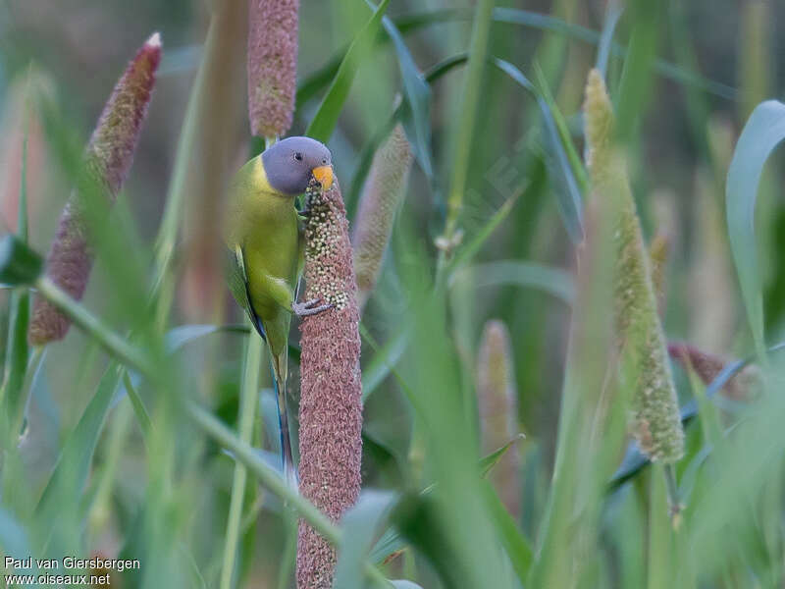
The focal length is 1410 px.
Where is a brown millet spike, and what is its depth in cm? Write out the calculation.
Location: (104, 171)
Endpoints: (36, 345), (154, 35)
Size in the image = sqrt((154 - 36)^2 + (345 - 35)^2) = 332 px
Real size: about 23.3 cm
Depth = focal length * real size / size in the image = 1410 * 23.3 / 332 = 99.0 cm
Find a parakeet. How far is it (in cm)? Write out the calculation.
Location: (274, 248)
Endpoints: (277, 142), (286, 472)
Size in the image = sqrt((286 - 277)^2 + (472 - 142)^2) = 330 px
Real size: about 25.9 cm
Depth = focal length * real size / size in the image = 1410 * 25.9 / 330 = 110.7 cm
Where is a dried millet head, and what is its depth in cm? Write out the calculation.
Location: (631, 288)
Endpoints: (593, 70), (666, 461)
Size in the image = sqrt((666 - 593)^2 + (461 - 70)^2) = 398 px
Real size: about 24.2 cm
Depth = focal length * real size / size in the image = 1410 * 24.2 / 398 = 85.7 cm
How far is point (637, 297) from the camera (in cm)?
83.8
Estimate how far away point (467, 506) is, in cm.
69.9
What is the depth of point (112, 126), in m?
0.986
